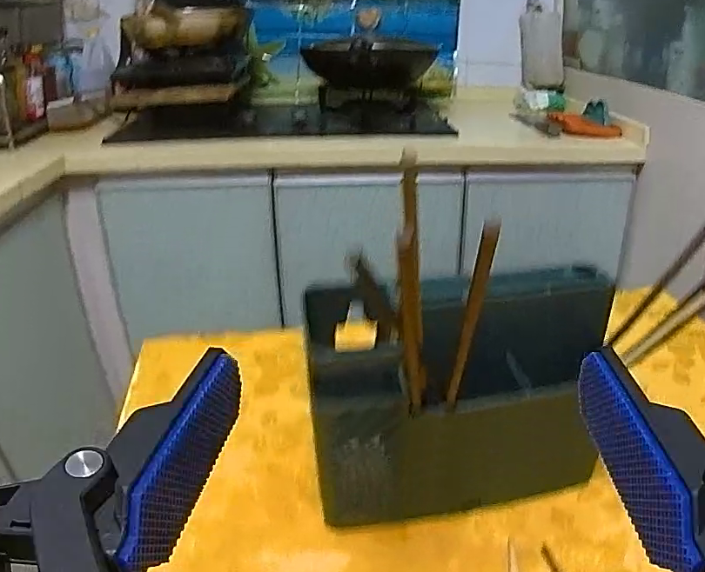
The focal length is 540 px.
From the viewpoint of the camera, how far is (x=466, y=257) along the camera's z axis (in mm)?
1054

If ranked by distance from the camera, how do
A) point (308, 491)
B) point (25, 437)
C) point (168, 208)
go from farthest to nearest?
point (168, 208) > point (25, 437) > point (308, 491)

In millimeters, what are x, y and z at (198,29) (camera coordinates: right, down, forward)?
(-334, -524, 1002)

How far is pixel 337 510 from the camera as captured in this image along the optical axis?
1.132 ft

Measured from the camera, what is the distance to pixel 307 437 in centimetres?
44.4

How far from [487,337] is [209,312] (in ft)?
2.78

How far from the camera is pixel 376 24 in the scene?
1096 millimetres

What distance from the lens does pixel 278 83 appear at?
4.599 ft

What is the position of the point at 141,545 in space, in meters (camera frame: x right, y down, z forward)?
(-0.032, 0.040, 0.070)

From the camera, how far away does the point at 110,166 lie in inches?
36.69

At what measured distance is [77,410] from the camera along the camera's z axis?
100.0 cm

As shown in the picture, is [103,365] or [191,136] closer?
[191,136]

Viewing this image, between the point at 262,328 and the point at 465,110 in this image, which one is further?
the point at 465,110

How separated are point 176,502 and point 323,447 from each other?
23.5 cm

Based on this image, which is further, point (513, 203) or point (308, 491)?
point (513, 203)

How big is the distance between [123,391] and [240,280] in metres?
0.45

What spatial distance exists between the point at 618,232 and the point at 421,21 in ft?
2.55

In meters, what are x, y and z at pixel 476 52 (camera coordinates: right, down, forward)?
(0.342, -0.651, 1.374)

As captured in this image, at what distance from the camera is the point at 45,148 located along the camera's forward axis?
3.228ft

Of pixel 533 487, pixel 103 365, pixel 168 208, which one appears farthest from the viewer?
pixel 103 365

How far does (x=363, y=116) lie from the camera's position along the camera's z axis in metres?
1.15

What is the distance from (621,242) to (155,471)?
1.16 meters

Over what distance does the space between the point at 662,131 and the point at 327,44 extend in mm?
707
